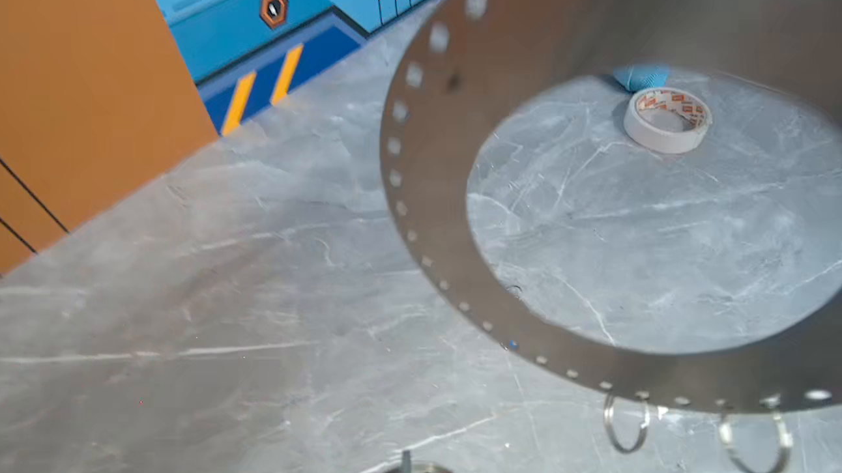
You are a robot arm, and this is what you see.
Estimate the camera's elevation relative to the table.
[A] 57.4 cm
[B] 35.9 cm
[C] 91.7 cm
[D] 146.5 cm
B

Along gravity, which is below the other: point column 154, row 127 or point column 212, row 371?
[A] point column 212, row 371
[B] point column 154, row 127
A

